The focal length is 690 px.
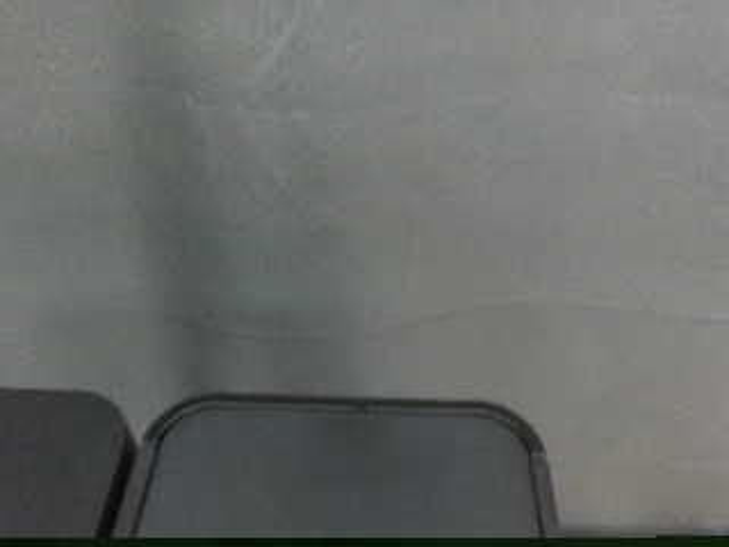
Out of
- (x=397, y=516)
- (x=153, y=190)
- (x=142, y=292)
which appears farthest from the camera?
(x=142, y=292)

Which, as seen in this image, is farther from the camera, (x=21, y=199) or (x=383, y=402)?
(x=21, y=199)

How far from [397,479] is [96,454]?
86mm

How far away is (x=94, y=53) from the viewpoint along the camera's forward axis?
29.8cm

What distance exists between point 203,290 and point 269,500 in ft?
0.636

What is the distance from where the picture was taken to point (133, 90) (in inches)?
12.04

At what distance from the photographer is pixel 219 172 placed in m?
0.322

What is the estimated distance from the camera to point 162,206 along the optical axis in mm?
341

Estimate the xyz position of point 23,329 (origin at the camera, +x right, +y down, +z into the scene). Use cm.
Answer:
(-19.9, 3.2, 39.8)

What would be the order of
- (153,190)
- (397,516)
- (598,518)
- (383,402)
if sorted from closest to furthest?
(397,516)
(383,402)
(153,190)
(598,518)

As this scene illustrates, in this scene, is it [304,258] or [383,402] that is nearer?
[383,402]

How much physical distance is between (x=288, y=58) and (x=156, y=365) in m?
0.208

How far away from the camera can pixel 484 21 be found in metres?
0.294

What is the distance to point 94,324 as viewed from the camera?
0.395 m

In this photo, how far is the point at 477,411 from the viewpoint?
215 millimetres

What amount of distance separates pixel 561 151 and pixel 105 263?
240mm

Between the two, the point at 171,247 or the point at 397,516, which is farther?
the point at 171,247

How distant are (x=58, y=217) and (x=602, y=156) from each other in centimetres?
27.2

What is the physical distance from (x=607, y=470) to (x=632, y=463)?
0.017 metres

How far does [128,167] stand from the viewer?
0.331 m

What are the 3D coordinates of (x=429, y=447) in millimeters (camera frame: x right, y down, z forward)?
(16, 52, 206)

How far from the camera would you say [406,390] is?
0.422 meters

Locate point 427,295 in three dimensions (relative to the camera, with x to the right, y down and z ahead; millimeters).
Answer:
(28, 12, 379)
